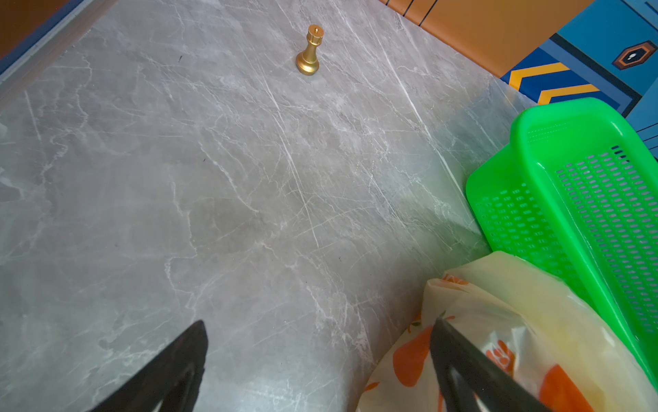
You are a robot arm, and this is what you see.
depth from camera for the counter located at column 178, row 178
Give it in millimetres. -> 205 millimetres.
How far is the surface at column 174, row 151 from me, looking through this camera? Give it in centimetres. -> 21.1 centimetres.
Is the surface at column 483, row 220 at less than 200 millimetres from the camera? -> Nope.
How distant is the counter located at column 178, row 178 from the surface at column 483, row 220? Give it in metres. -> 0.341 metres.
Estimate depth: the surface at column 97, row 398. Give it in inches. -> 5.9 inches.
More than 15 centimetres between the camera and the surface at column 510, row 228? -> Yep.
